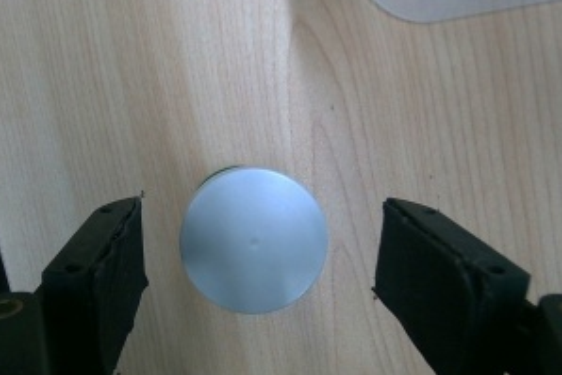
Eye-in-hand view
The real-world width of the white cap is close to 1.5in.
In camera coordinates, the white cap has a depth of 4.3in.
